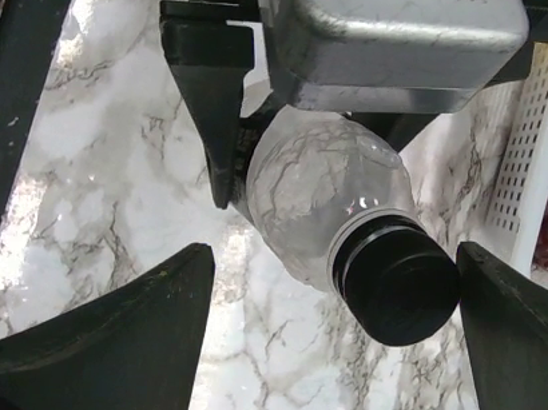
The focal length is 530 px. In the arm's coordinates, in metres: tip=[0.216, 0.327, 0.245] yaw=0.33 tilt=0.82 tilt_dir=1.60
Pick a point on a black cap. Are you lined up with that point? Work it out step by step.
Black cap: at (396, 279)
Going straight down, the gripper lands at: (332, 255)
Offset right in the picture: about 0.010 m
Offset up in the picture: about -0.002 m
Picture right, in the arm's axes = (cos(yaw), sin(yaw)) = (cos(0.33), sin(0.33)) = (0.946, 0.324)
Picture up, in the arm's axes = (-sin(yaw), cos(yaw)) = (-0.324, 0.946)
Move = offset right * picture right + offset up * picture up = 0.010 * (0.946, 0.324) + (-0.002) * (-0.324, 0.946) = (0.010, 0.001) m
Goal = tip + move = (0.216, 0.327) + (0.010, 0.001) = (0.226, 0.328) m
Length of the move = sqrt(0.010^2 + 0.001^2) = 0.010 m
Lined up (within 0.02 m)? 0.010 < 0.02, so yes
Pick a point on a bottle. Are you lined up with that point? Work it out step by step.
Bottle: at (330, 206)
Going straight down, the gripper lands at: (332, 255)
Offset right in the picture: about 0.003 m
Offset up in the picture: about 0.012 m
Picture right, in the arm's axes = (cos(yaw), sin(yaw)) = (cos(0.33), sin(0.33)) = (0.946, 0.324)
Picture up, in the arm's axes = (-sin(yaw), cos(yaw)) = (-0.324, 0.946)
Move = offset right * picture right + offset up * picture up = 0.003 * (0.946, 0.324) + 0.012 * (-0.324, 0.946) = (-0.001, 0.012) m
Goal = tip + move = (0.216, 0.327) + (-0.001, 0.012) = (0.215, 0.339) m
Length of the move = sqrt((-0.001)^2 + 0.012^2) = 0.012 m
Lined up (within 0.02 m)? 0.012 < 0.02, so yes
